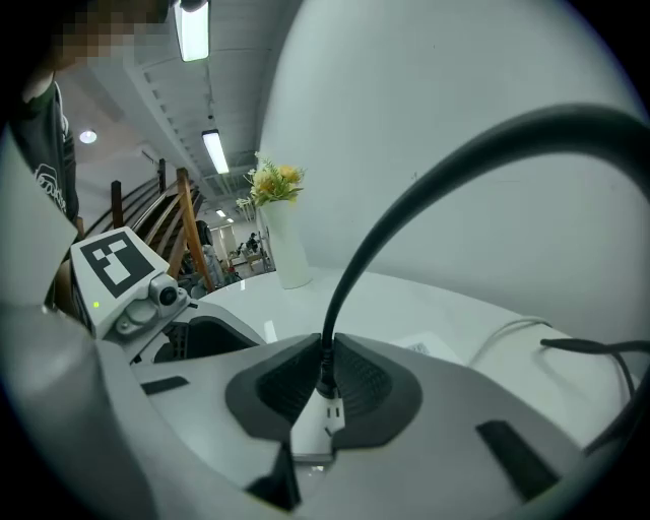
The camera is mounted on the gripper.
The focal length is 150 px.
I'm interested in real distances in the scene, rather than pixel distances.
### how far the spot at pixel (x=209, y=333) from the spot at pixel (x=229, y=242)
3983 millimetres

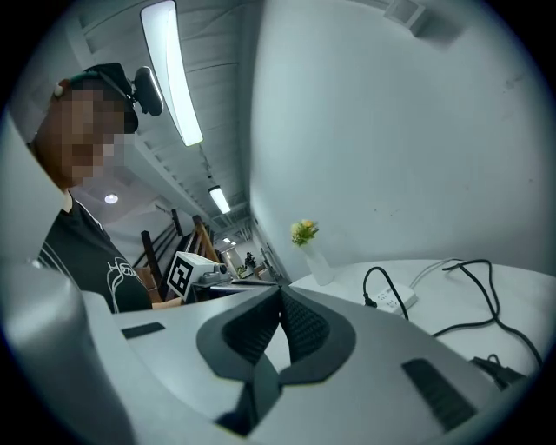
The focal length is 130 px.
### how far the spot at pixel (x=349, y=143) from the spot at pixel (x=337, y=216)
373 millimetres

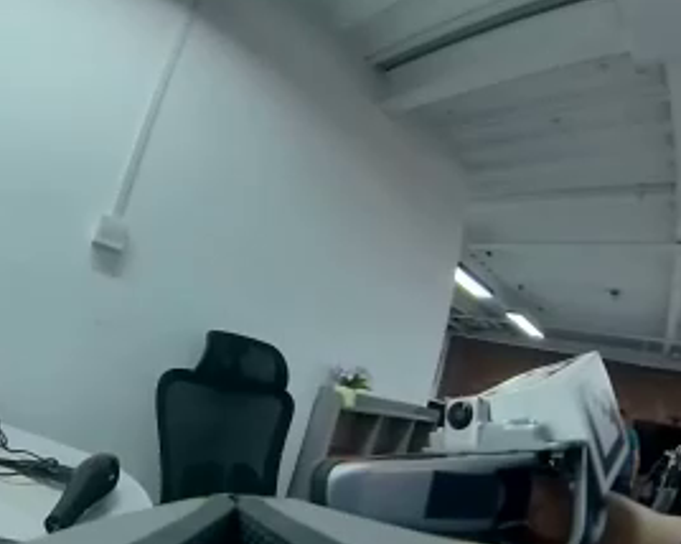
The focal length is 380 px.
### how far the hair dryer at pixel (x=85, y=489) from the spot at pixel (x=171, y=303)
675 millimetres

